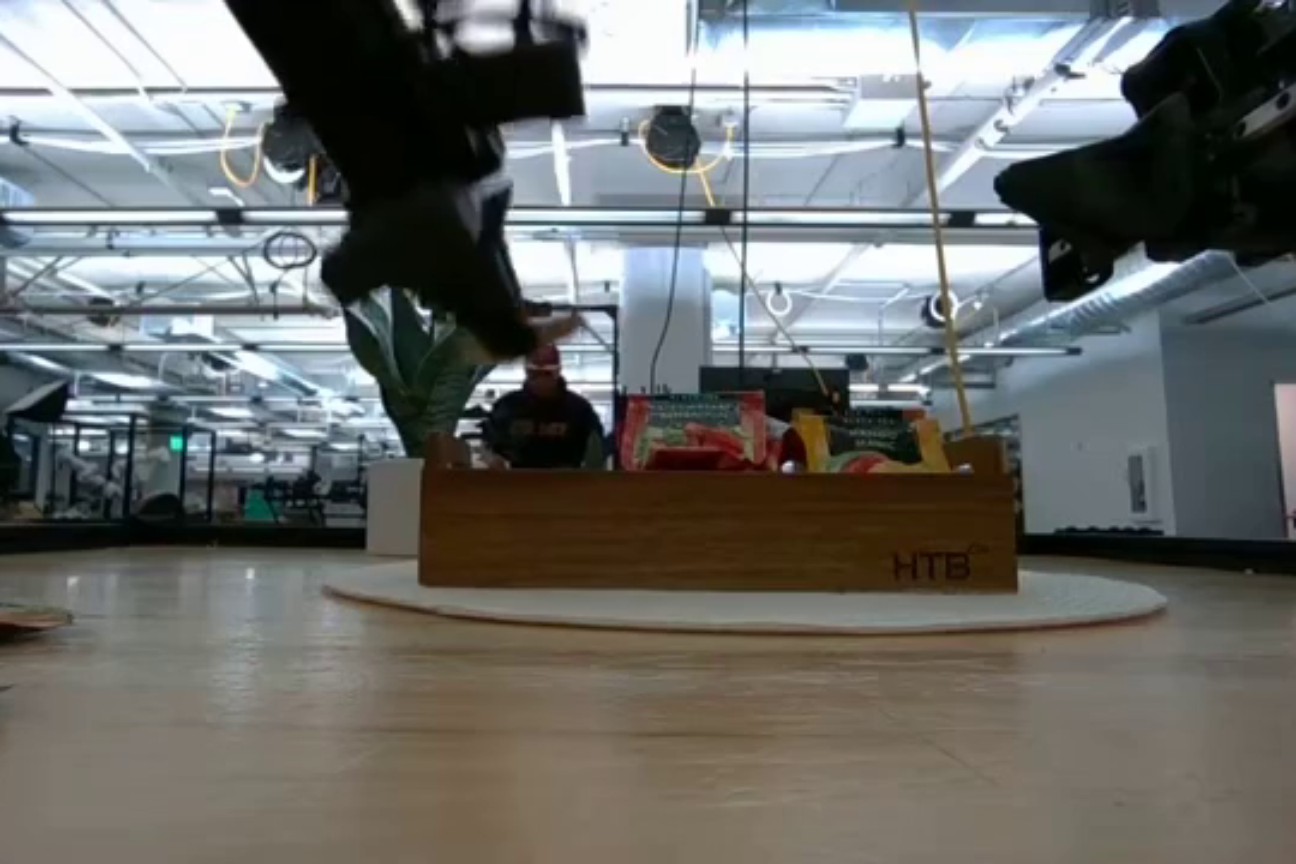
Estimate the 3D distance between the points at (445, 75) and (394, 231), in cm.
8.3
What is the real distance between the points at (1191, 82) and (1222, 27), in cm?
2.4
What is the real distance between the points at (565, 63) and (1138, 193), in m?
0.267
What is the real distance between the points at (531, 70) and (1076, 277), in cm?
34.9
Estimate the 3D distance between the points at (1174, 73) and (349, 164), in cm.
40.0
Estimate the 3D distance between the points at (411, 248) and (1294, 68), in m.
0.361
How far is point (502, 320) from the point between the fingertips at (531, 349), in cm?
2.6
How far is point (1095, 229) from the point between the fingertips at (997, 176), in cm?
5.4
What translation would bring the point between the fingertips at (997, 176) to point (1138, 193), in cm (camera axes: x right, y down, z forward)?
5.2, 1.5, -2.4
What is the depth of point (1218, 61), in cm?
36.5
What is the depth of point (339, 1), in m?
0.286
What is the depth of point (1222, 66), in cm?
36.5
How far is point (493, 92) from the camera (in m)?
0.301
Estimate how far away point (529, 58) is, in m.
0.296
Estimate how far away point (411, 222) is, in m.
0.255
